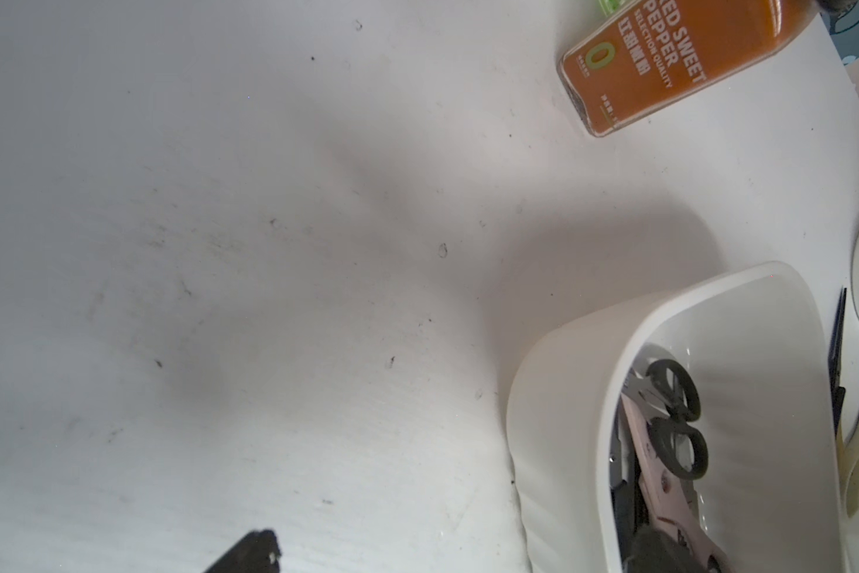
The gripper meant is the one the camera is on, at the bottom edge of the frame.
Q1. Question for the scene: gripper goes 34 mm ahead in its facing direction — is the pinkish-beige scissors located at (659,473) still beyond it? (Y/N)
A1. Y

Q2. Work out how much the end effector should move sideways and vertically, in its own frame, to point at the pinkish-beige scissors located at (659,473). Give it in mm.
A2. Move the gripper 95 mm right and 55 mm down.

